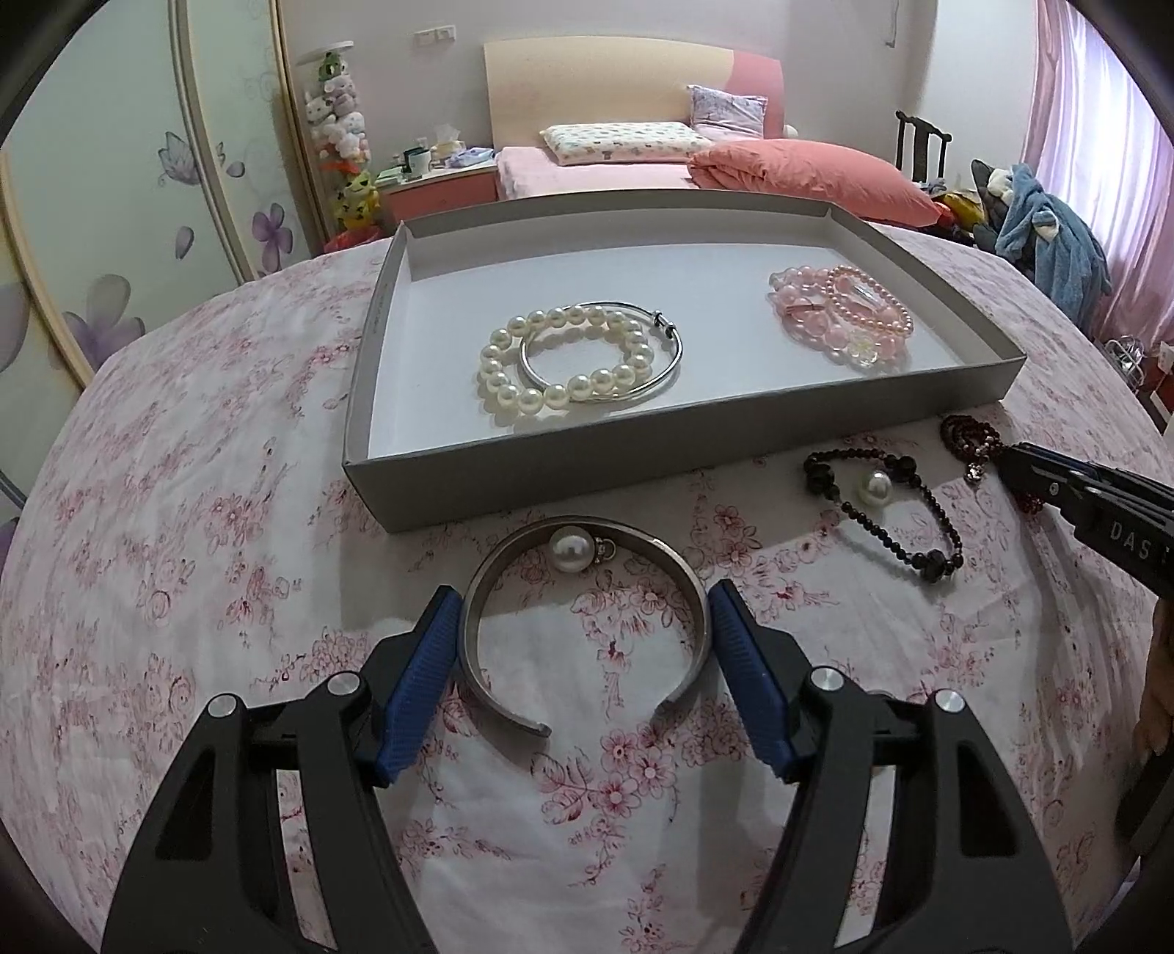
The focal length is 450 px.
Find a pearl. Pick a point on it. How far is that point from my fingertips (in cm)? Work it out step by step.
Where the fingertips would meet: at (584, 595), depth ≈ 13.1 cm
Pearl: at (572, 548), depth ≈ 12.9 cm
Forward = object depth − fingertip depth = 12.9 − 13.1 = -0.2 cm
Right of the fingertips ≈ -0.3 cm
Down from the fingertips ≈ -1.4 cm
Straight-line distance = √(forward² + right² + down²) = √((-0.2)² + (-0.3)² + (-1.4)²) = 1.4 cm
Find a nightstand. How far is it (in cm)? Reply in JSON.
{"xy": [442, 190], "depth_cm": 148.3}
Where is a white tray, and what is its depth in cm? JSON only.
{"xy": [690, 256], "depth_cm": 25.6}
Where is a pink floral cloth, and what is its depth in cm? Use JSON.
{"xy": [617, 829], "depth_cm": 8.5}
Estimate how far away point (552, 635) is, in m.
0.118
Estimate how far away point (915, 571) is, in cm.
12.4
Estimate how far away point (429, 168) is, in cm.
147.4
